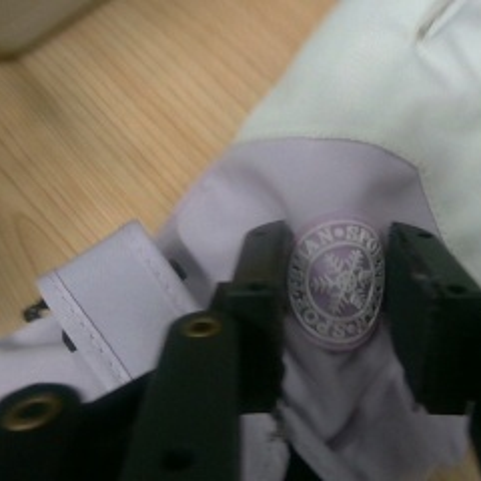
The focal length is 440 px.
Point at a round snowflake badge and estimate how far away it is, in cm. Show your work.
Position in the image: (337, 277)
Opposite edges: (336, 221), (336, 347)
Size in pixels = 347 - 221 = 126 px
Physical size ≈ 2.8 cm
Distance = focal length * physical size / size in pixels = 440 * 2.8 / 126 = 9.8 cm
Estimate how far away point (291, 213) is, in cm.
10.0
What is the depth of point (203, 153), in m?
0.195
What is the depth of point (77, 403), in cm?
5.8
